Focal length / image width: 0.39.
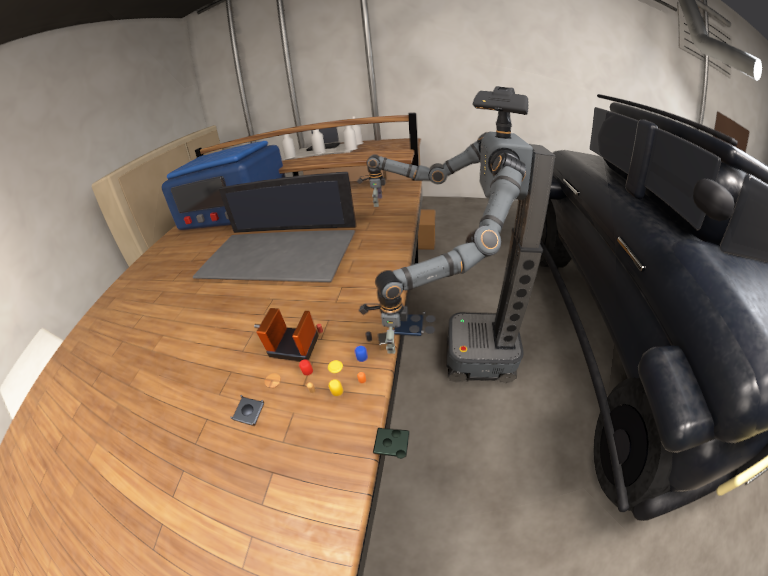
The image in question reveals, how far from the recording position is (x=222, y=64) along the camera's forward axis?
3.036 metres

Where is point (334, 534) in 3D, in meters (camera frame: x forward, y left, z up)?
(0.530, 0.119, -0.592)

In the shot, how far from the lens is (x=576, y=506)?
1029mm

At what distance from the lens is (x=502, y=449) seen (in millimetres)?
1392

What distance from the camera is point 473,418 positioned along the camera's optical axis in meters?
1.573

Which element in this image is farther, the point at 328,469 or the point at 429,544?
the point at 429,544

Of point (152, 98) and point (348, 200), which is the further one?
point (152, 98)

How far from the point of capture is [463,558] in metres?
0.957

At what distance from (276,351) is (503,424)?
1.336 metres

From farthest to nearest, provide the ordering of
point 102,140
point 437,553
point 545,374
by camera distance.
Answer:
point 102,140 → point 545,374 → point 437,553

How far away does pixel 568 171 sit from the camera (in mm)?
1828

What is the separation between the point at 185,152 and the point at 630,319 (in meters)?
4.197

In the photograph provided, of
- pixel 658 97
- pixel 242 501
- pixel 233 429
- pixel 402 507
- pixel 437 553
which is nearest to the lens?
pixel 242 501

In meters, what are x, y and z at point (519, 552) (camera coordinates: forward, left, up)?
(0.921, -0.660, -1.289)

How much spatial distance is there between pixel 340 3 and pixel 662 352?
4453mm

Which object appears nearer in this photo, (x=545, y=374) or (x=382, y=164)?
(x=382, y=164)

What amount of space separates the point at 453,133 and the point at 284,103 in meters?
2.377

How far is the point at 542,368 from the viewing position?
1767mm

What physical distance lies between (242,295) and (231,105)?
3926 millimetres

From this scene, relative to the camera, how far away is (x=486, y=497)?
47.03 inches

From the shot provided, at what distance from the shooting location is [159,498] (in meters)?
0.548

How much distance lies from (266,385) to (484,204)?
3.698 metres

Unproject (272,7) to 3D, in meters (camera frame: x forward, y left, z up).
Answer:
(2.480, 1.491, 3.751)
